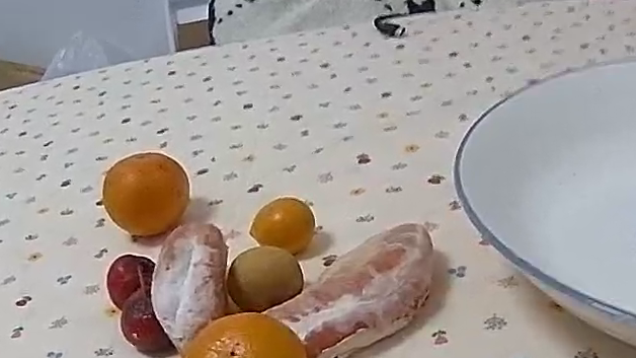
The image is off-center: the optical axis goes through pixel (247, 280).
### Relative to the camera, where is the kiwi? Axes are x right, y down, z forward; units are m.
(0.003, 0.012, 0.277)

